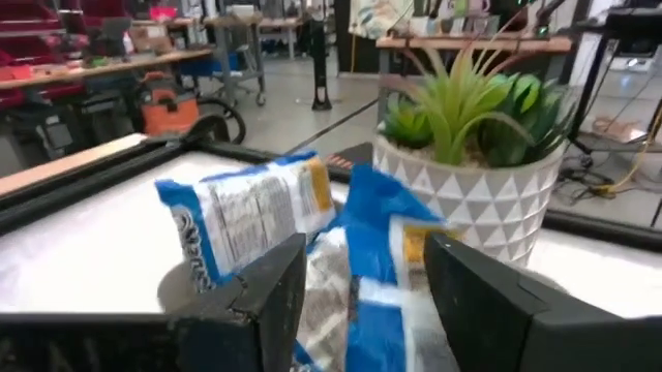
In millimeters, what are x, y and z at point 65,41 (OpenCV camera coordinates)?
(-1986, -1090, 2471)

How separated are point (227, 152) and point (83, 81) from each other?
2.50 metres

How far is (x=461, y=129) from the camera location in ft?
0.66

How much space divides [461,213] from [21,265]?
397 millimetres

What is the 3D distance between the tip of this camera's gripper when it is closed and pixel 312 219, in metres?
0.11

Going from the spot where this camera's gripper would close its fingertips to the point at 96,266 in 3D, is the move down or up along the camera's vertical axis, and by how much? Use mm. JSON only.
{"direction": "down", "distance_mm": 55}

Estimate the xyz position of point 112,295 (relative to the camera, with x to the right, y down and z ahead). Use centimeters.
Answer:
(-18.7, 9.1, 28.3)

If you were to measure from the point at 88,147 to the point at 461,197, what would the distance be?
2769 millimetres

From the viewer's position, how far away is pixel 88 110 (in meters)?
2.27

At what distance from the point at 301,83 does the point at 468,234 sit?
15.366 feet

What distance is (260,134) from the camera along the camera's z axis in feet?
9.67

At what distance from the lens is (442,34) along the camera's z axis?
2251mm

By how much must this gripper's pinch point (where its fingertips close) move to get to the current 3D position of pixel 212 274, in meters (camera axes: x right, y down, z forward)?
(-0.076, 0.029, 0.074)

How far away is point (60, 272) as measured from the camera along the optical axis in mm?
308

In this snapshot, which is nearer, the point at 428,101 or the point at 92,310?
the point at 428,101

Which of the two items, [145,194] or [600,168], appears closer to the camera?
[145,194]

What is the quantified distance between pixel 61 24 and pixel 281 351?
4.04 metres

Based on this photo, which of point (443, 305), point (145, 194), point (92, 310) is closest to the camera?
point (443, 305)

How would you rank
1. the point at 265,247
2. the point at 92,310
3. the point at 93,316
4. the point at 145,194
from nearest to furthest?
the point at 93,316 → the point at 265,247 → the point at 92,310 → the point at 145,194

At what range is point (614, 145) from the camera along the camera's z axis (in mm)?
2487

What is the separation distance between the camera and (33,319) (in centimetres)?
3.5

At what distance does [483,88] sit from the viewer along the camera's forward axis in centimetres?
20.1

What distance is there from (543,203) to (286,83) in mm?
4726

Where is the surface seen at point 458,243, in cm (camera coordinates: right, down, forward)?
(3.6, 1.6, 9.4)

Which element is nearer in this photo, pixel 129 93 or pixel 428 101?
pixel 428 101

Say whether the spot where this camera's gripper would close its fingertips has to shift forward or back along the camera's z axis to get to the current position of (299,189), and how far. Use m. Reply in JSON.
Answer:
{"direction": "forward", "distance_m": 0.101}

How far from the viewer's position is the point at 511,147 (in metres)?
0.20
